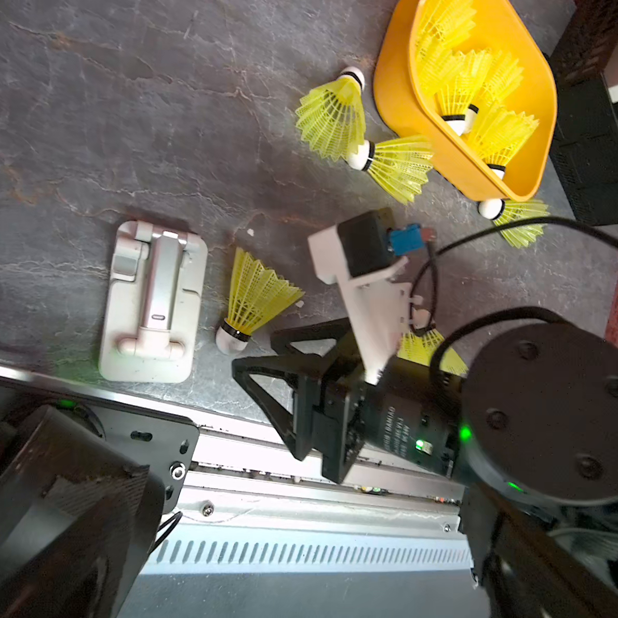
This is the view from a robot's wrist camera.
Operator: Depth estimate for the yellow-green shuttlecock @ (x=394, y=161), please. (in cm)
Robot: Roughly 34.1 centimetres.
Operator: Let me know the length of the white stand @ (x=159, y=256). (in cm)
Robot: 10.8 centimetres end to end.
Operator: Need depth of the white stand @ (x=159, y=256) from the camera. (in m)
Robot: Approximately 0.250 metres.
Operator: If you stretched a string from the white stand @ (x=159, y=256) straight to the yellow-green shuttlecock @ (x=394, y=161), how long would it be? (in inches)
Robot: Just about 9.3 inches.
